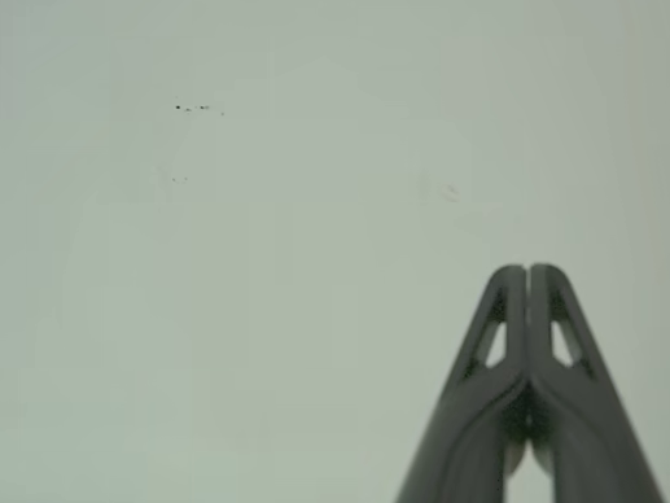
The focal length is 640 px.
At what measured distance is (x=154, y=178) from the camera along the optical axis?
752 mm

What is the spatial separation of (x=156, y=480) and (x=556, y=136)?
0.822m

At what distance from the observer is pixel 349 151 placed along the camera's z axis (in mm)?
664

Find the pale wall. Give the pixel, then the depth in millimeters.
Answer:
[213,175], 729 millimeters

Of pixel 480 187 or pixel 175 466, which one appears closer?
pixel 480 187

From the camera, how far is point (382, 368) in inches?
32.72

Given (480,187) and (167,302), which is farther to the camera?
(167,302)

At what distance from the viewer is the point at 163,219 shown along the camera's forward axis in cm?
78.0

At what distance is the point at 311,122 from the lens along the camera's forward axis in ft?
2.163

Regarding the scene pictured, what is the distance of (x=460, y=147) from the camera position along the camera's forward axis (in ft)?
2.044

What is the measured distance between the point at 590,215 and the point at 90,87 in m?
0.514

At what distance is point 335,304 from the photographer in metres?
0.788

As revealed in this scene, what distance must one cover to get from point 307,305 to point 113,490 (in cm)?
53.2

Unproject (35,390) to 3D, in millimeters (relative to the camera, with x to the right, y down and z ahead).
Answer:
(-396, 191, 1012)

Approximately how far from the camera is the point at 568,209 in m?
0.625

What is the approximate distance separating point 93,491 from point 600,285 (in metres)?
0.864

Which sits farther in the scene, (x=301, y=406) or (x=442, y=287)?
(x=301, y=406)

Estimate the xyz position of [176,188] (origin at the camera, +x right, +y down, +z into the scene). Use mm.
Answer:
(-161, -68, 752)
